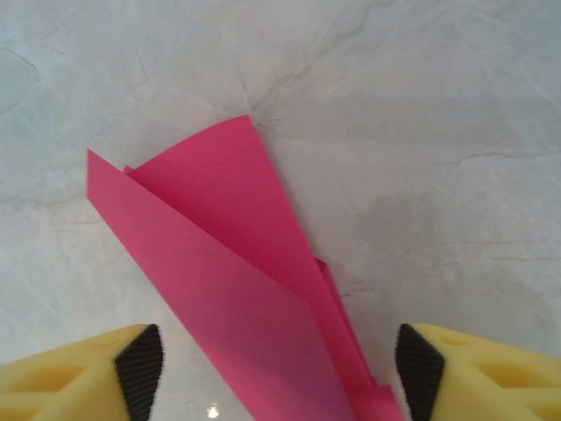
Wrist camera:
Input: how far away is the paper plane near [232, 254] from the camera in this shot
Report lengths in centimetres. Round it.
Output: I'd estimate 11 cm.
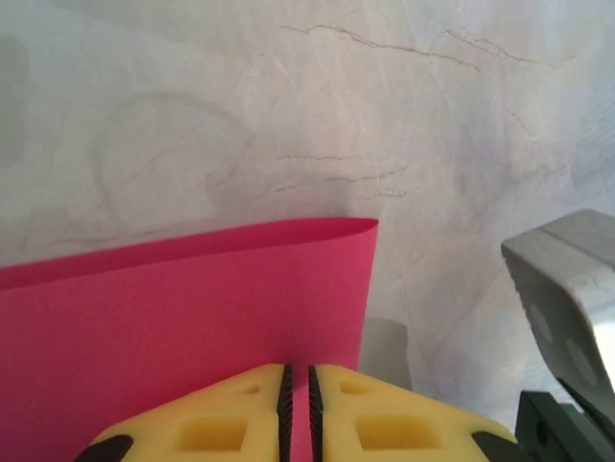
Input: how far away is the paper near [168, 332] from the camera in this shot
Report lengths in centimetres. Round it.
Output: I'd estimate 8 cm.
